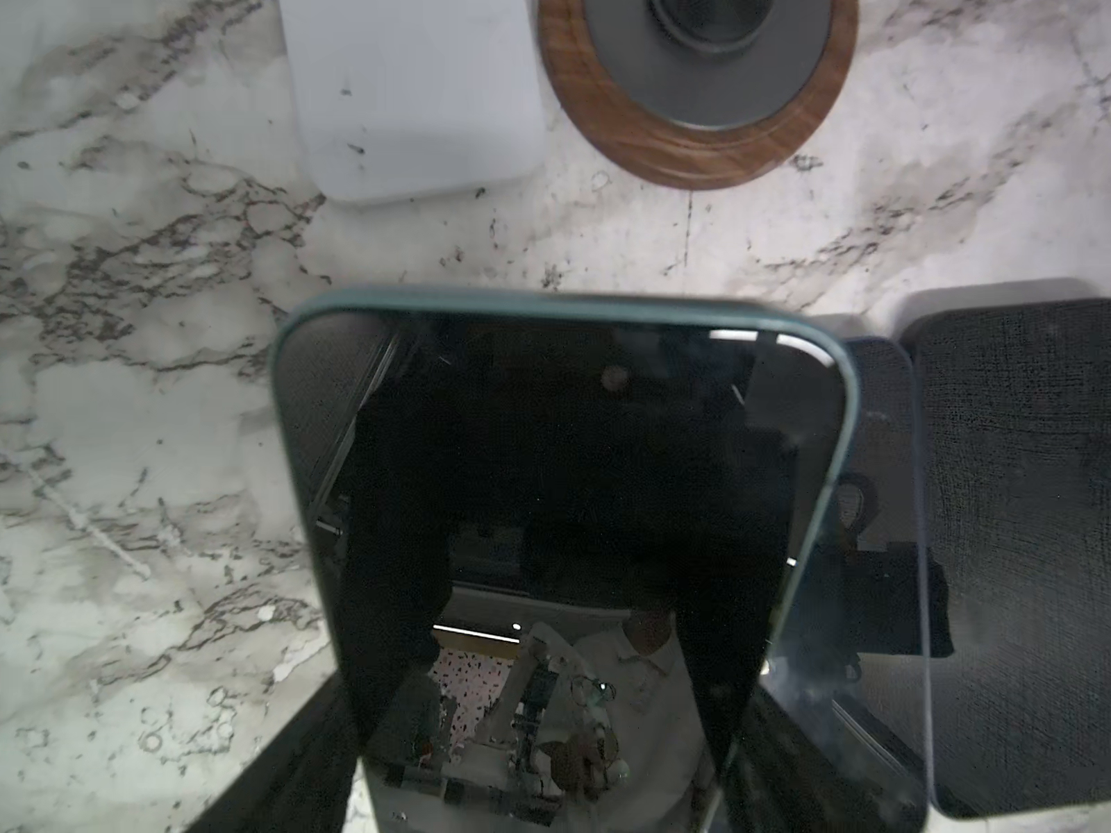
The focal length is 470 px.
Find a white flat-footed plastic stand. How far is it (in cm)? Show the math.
Pixel: (416, 76)
Endpoints: (294, 105), (536, 79)
Apparent span = √((536 − 294)² + (105 − 79)²) = 243 px
Real span ≈ 6.8 cm
Depth = focal length × real span / apparent span = 470 × 6.8 / 243 = 13.2 cm
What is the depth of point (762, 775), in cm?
6.3
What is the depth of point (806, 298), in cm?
14.4
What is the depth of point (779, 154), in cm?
13.6
